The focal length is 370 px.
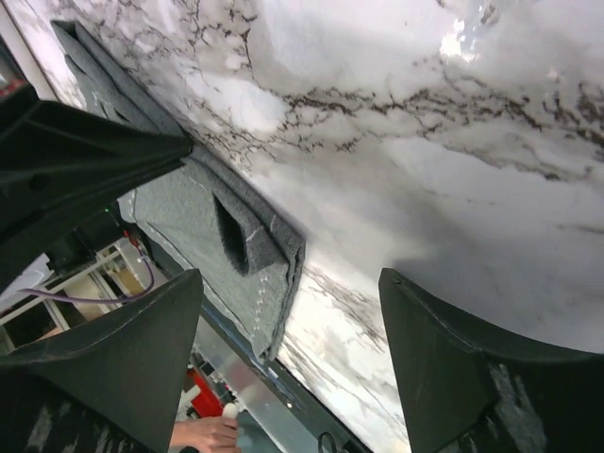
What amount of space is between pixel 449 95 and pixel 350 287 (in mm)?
111

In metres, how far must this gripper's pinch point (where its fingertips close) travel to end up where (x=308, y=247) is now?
0.044

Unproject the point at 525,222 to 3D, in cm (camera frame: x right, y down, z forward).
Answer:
(5.7, -0.2, 9.5)

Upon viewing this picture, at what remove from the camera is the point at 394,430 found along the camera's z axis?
25.0 centimetres

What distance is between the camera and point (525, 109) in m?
0.080

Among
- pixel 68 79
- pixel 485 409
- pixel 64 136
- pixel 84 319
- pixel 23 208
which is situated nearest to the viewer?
pixel 485 409

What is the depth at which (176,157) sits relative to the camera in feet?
0.692

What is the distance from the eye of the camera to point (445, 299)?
0.443ft

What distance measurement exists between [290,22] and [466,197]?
0.076m

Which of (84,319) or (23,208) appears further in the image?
(84,319)

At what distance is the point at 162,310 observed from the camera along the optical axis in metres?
0.108

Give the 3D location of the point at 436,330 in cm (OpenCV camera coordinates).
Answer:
(3.1, 2.4, 8.6)

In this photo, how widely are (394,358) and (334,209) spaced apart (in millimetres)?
62

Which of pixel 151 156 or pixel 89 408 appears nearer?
pixel 89 408

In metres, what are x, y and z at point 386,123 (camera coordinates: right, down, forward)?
(0.024, -0.031, 0.110)

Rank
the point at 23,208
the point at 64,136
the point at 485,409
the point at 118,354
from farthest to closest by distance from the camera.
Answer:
1. the point at 64,136
2. the point at 23,208
3. the point at 118,354
4. the point at 485,409

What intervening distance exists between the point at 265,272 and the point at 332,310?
0.172 ft

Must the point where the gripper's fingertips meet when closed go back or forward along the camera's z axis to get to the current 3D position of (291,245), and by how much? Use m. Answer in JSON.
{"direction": "forward", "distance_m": 0.047}

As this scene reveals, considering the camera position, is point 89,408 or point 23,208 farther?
point 23,208

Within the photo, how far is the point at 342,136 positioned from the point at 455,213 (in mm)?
45

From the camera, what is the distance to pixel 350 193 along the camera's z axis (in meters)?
0.141

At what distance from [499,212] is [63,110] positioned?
0.219m

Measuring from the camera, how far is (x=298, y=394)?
405 mm

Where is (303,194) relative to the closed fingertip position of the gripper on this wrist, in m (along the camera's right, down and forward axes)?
(0.006, -0.035, 0.018)

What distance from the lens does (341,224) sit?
157mm

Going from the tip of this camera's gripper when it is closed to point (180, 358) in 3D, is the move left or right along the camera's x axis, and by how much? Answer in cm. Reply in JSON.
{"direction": "left", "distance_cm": 3.5}

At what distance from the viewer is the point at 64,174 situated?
171 millimetres
